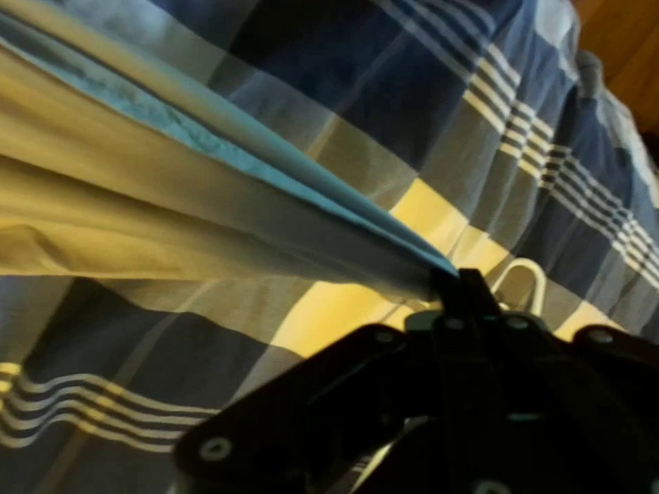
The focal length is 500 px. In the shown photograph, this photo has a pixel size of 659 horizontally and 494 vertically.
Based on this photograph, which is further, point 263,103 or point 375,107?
point 375,107

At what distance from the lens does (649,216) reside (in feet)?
1.725

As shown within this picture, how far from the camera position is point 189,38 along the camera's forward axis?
25.7cm

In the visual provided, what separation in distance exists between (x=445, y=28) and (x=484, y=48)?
3.4cm

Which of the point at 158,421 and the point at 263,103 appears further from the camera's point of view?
the point at 158,421

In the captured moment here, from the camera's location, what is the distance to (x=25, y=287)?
0.290m

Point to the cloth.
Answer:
(192, 198)

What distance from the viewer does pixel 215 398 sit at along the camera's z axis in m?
0.363

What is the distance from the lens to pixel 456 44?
0.313 meters

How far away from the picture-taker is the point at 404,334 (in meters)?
0.120

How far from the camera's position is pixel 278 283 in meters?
0.348

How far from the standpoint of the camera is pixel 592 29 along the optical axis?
117.0cm

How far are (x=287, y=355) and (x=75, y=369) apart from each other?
0.140m

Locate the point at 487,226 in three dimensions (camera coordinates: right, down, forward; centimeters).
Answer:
(12.4, -1.6, 38.7)

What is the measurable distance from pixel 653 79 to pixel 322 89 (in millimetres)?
1404

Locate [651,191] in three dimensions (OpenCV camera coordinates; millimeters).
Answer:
(355, -61, 534)

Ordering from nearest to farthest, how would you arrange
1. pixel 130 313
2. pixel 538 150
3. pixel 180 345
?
pixel 130 313, pixel 180 345, pixel 538 150

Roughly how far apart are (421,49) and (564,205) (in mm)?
215
